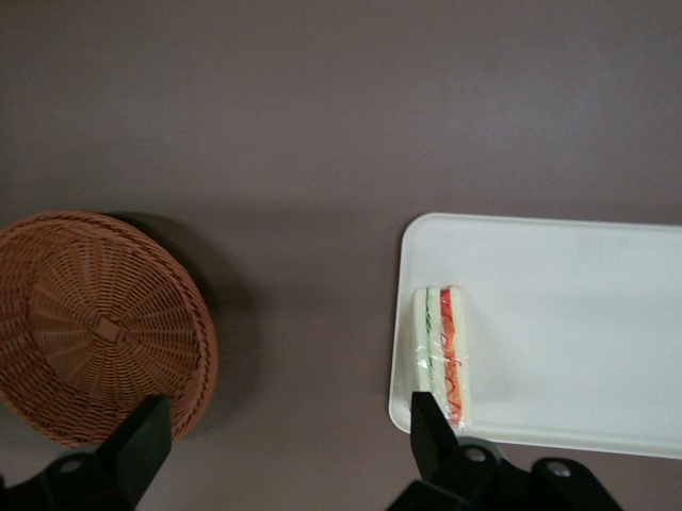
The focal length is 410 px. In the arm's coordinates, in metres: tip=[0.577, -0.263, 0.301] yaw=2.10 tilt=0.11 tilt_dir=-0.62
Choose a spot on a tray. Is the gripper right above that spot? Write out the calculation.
Tray: at (573, 302)
Going straight down, the gripper lands at: (358, 251)
Error right in the image ≈ 0.233 m
Error up in the image ≈ -0.054 m
Image right, in the arm's axes = (cos(yaw), sin(yaw)) = (cos(2.10), sin(2.10)) = (-0.505, 0.863)
Image up, in the arm's axes = (-sin(yaw), cos(yaw)) = (-0.863, -0.505)
Move = error right · image right + error up · image up = 0.233 · (-0.505, 0.863) + (-0.054) · (-0.863, -0.505) = (-0.071, 0.228) m
New position = tip + move = (0.577, -0.263) + (-0.071, 0.228) = (0.506, -0.035) m
Distance to move = √((-0.071)² + 0.228²) = 0.239 m
Lined up (within 0.02 m)? 0.239 ≥ 0.02, so no
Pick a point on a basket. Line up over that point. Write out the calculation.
Basket: at (108, 325)
Going straight down, the gripper lands at: (358, 251)
Error right in the image ≈ -0.295 m
Error up in the image ≈ -0.088 m
Image right, in the arm's axes = (cos(yaw), sin(yaw)) = (cos(2.10), sin(2.10)) = (-0.505, 0.863)
Image up, in the arm's axes = (-sin(yaw), cos(yaw)) = (-0.863, -0.505)
Move = error right · image right + error up · image up = -0.295 · (-0.505, 0.863) + (-0.088) · (-0.863, -0.505) = (0.225, -0.210) m
New position = tip + move = (0.577, -0.263) + (0.225, -0.210) = (0.802, -0.473) m
Distance to move = √(0.225² + (-0.210)²) = 0.308 m
Lined up to begin with (within 0.02 m)? 0.308 ≥ 0.02, so no
